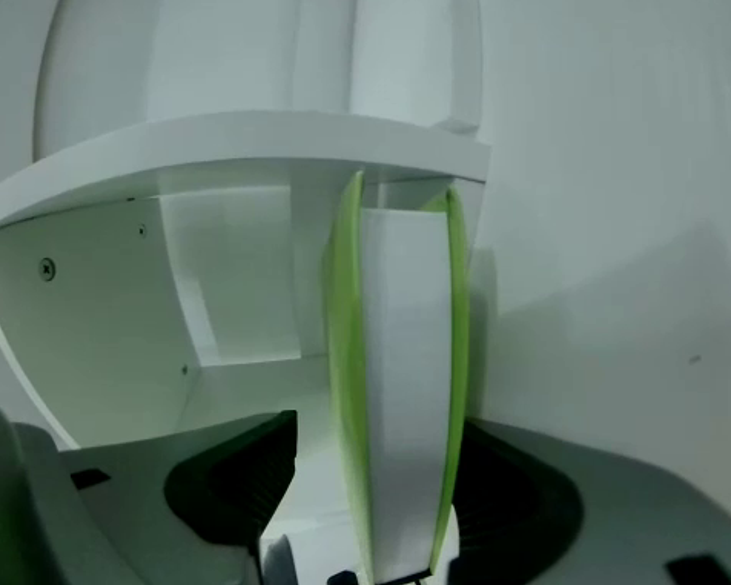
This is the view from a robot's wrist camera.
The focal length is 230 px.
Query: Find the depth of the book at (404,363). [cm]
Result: ~5.9 centimeters
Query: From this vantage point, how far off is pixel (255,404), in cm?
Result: ~26.7 centimeters
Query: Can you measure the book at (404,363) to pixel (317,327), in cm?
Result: ~29.9 centimeters
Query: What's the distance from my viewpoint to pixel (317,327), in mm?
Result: ~344 millimeters
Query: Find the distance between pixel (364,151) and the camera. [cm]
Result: ~6.4 centimeters
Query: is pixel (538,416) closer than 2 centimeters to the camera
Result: No
